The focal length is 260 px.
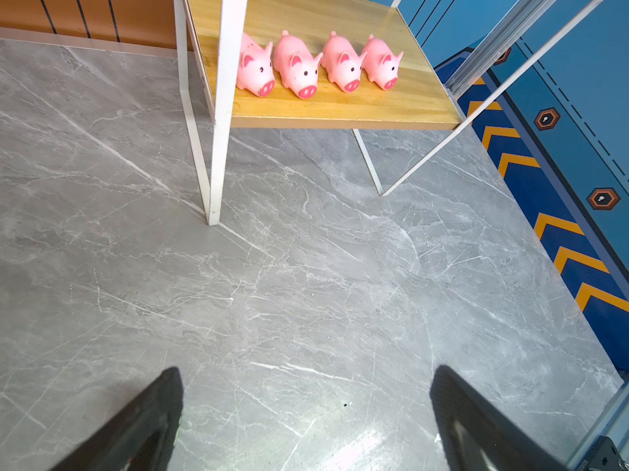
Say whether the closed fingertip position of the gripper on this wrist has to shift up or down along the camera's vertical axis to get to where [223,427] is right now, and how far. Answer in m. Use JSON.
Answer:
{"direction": "down", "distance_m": 0.123}

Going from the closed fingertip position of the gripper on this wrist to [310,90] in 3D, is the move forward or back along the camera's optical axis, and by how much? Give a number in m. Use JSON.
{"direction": "forward", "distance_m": 0.123}

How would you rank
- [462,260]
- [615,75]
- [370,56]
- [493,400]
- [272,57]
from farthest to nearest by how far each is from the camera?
[615,75], [462,260], [493,400], [370,56], [272,57]

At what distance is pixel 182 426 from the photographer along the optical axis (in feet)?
0.797

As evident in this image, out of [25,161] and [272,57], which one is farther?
[25,161]

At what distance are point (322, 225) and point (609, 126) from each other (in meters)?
0.620

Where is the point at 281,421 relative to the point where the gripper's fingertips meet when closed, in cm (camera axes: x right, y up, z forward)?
(-3.1, -13.0, 18.1)

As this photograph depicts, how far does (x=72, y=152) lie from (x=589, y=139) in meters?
0.888

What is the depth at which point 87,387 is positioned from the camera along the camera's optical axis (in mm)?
227

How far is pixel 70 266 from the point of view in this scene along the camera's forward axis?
25.3 cm

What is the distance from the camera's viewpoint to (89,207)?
0.277m

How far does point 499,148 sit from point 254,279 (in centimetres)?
72.8

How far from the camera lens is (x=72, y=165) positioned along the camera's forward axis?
28.5 cm

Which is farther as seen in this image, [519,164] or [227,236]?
[519,164]

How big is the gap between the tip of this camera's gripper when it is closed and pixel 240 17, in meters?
0.160

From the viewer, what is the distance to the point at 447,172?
561 millimetres

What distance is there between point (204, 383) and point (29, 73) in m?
0.393

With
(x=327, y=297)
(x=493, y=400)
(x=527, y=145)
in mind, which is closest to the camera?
(x=327, y=297)

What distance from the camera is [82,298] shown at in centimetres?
24.7

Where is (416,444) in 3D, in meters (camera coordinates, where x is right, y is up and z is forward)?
(0.121, -0.234, 0.322)

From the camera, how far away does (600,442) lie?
434mm

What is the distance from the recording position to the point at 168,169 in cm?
32.6

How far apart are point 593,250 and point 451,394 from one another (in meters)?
0.742

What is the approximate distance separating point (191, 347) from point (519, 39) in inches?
35.14

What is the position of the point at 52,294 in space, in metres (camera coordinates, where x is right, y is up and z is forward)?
(-0.242, -0.051, 0.240)

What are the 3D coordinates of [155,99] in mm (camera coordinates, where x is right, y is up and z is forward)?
(-218, 174, 355)
